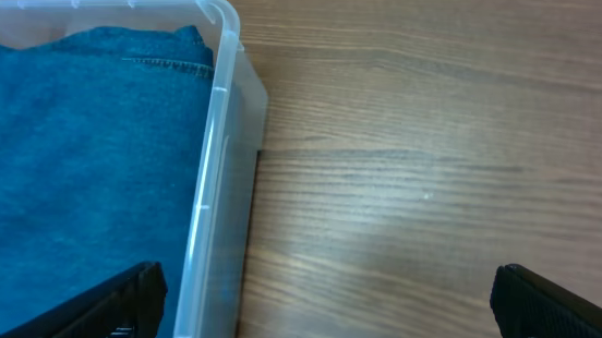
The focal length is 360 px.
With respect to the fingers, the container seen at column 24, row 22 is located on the left.
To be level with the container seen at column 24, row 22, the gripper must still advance 24.8 cm.
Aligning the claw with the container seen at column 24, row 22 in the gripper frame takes 26.4 cm left and 4.8 cm up.
